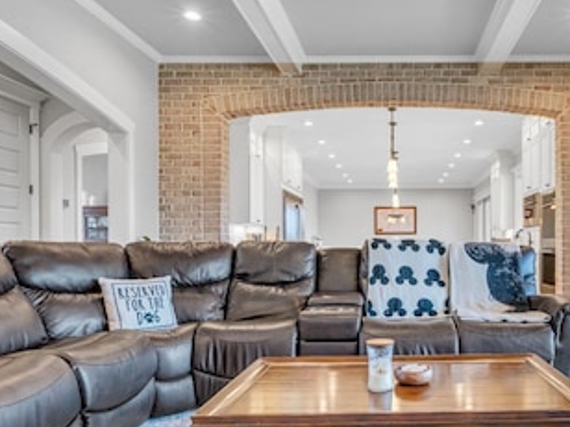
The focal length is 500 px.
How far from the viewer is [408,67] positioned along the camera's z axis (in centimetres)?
491

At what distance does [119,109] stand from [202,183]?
40.3 inches

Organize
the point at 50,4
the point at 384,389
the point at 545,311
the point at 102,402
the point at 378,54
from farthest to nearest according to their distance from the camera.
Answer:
1. the point at 378,54
2. the point at 50,4
3. the point at 545,311
4. the point at 102,402
5. the point at 384,389

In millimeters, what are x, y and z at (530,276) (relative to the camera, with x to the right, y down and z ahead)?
(1656, 423, 3095)

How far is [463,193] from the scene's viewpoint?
13268mm

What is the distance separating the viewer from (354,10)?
401cm

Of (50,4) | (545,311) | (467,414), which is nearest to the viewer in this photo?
(467,414)

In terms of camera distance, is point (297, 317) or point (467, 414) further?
point (297, 317)

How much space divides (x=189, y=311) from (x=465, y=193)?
1148 centimetres

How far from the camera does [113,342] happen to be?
2.54 metres

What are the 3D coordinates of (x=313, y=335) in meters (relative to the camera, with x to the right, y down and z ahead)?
(0.19, 0.70, 2.83)

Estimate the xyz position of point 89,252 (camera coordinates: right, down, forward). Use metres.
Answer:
(-1.13, 0.25, 3.34)

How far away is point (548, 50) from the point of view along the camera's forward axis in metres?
4.49

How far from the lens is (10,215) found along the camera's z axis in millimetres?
5503

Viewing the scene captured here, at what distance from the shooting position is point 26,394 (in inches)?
73.6

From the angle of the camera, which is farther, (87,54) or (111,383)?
(87,54)

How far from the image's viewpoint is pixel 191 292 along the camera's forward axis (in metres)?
3.45

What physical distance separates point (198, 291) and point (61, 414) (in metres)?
1.49

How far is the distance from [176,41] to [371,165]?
6381 mm

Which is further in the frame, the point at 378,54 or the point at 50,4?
the point at 378,54

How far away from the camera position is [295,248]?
3588mm

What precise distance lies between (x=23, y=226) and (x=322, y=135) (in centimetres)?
439

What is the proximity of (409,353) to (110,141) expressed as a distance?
3.45 meters
